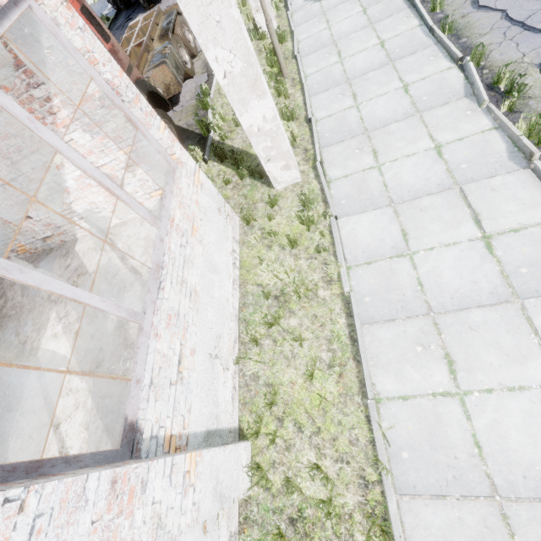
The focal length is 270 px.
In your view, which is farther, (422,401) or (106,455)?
(422,401)

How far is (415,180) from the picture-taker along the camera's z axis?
15.6 feet

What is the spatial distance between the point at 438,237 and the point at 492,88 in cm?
333

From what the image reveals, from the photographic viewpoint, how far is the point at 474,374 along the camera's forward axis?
331 centimetres

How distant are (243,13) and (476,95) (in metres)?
10.2

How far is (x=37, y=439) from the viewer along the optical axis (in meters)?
3.85

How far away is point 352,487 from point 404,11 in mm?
10371

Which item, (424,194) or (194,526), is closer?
(194,526)

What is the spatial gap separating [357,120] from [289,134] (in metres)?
1.52

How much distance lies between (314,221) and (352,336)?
2.19 meters

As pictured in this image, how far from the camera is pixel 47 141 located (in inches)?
95.9

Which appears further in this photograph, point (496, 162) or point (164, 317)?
point (496, 162)

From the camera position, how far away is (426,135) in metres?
5.09

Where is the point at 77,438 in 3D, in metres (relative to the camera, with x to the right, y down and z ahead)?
(-2.58, 2.24, 3.61)

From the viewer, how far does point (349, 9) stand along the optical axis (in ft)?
26.5

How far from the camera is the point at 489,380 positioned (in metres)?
3.23

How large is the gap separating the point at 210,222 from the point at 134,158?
4.89 feet

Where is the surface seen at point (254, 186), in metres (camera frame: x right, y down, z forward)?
(-0.38, -1.95, 6.26)

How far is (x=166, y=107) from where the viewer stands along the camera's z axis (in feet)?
25.2

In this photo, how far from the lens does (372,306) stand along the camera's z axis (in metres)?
4.11

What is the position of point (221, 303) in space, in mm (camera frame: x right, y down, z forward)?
(-796, 547, 4430)

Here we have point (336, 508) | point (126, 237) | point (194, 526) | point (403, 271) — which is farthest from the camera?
point (126, 237)

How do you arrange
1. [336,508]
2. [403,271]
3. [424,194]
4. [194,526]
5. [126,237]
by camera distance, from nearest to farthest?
[194,526] → [336,508] → [403,271] → [424,194] → [126,237]
